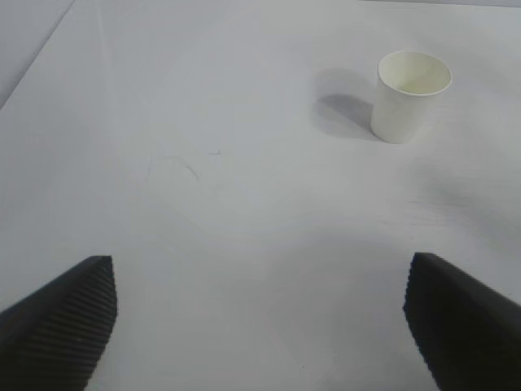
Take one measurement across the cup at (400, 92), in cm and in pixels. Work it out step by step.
Physical size ≈ 6.3 cm
Edges: (378, 78), (428, 111)
Size in pixels = √((428 − 378)² + (111 − 78)²) = 60 px
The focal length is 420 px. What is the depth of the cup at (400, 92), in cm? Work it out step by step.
Depth = focal length × physical size / size in pixels = 420 × 6.3 / 60 = 44.1 cm
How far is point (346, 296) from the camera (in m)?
0.379
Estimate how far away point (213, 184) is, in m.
0.454
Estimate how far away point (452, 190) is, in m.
0.451
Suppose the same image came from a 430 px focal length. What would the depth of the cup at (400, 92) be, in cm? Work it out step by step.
Depth = focal length × physical size / size in pixels = 430 × 6.3 / 60 = 45.1 cm
